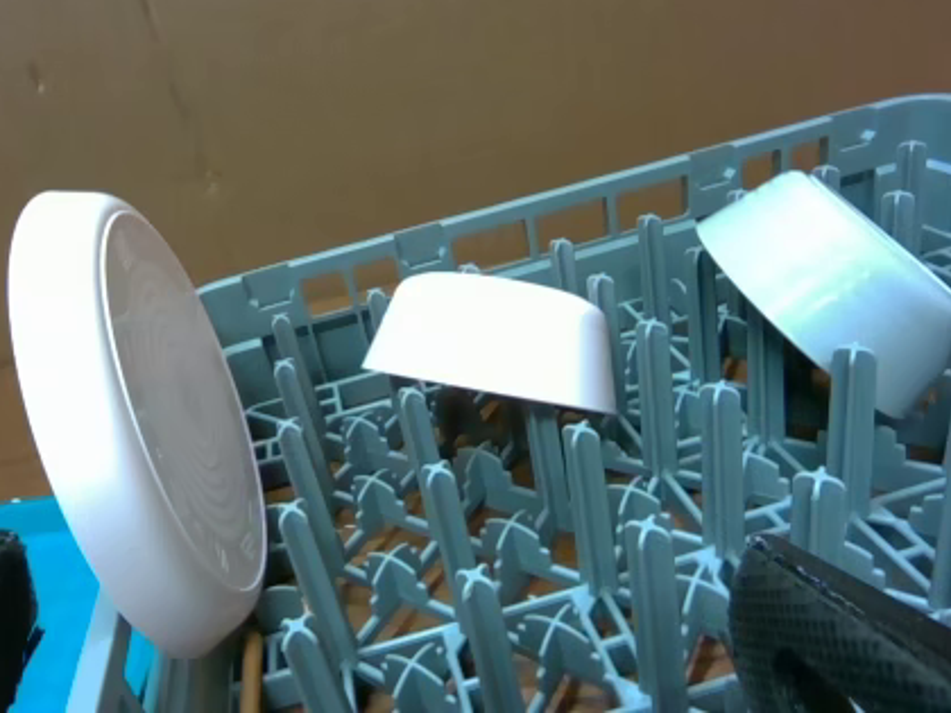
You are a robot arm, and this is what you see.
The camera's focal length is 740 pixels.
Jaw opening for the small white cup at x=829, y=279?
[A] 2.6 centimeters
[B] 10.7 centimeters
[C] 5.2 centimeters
C
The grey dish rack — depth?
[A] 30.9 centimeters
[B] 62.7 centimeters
A
